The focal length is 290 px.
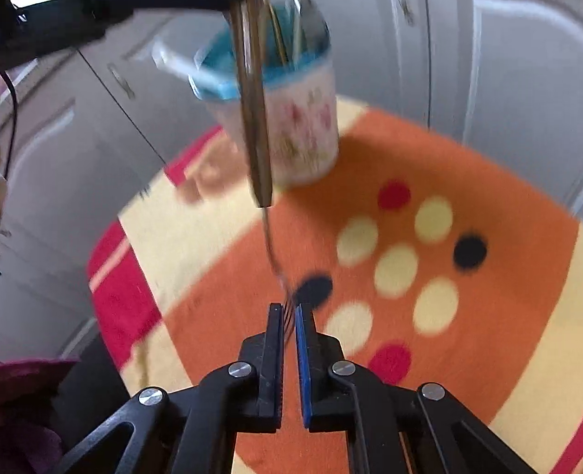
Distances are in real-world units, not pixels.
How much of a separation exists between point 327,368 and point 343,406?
1.5cm

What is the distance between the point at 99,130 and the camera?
509 mm

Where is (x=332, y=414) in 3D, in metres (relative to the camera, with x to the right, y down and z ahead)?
(0.011, 0.047, 0.066)

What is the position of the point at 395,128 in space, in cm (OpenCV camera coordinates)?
(11.1, -11.6, 27.7)

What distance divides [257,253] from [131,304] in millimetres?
146

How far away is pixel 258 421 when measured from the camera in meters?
0.067

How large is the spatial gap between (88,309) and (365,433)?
38.09 inches

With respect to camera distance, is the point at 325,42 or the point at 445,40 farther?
the point at 445,40

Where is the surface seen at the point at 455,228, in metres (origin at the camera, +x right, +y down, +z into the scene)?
(0.133, -0.007, 0.205)

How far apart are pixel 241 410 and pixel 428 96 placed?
625 mm

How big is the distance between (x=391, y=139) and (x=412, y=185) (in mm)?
64

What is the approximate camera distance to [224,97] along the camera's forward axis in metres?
0.177

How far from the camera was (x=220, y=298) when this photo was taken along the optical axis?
0.761ft

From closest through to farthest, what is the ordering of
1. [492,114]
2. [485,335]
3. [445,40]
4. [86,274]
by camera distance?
1. [485,335]
2. [445,40]
3. [492,114]
4. [86,274]

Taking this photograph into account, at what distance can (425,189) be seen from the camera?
0.755 ft

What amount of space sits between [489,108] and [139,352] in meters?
0.637

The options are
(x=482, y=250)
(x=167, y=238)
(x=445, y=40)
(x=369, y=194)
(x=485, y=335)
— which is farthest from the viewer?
(x=445, y=40)

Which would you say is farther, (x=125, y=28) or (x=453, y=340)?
(x=125, y=28)

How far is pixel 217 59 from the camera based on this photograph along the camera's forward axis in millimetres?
227

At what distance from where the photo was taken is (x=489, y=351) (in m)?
0.152

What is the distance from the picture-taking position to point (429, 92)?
1.595 feet

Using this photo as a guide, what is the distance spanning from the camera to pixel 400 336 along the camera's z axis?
0.584 ft
